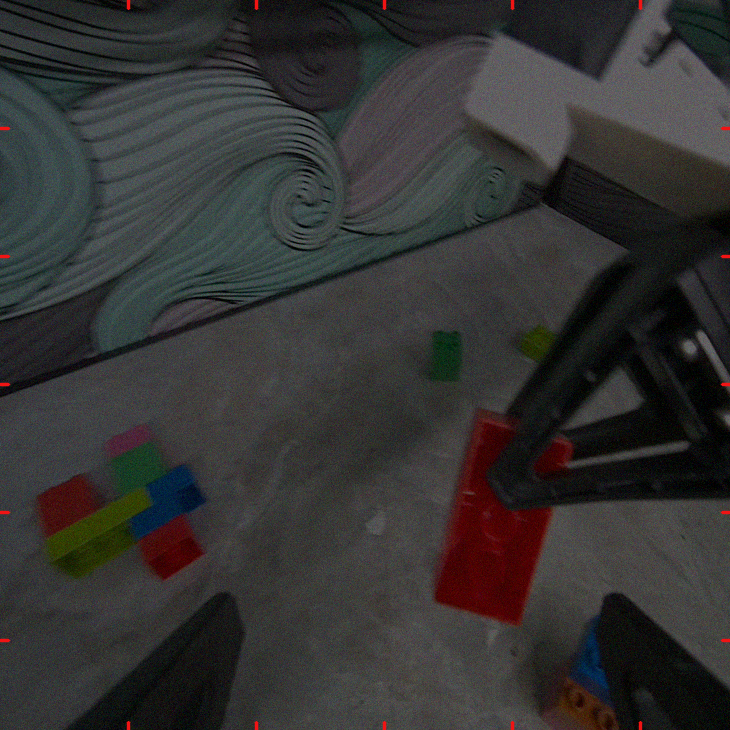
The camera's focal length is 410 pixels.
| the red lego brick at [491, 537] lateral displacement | 27 mm to the right |
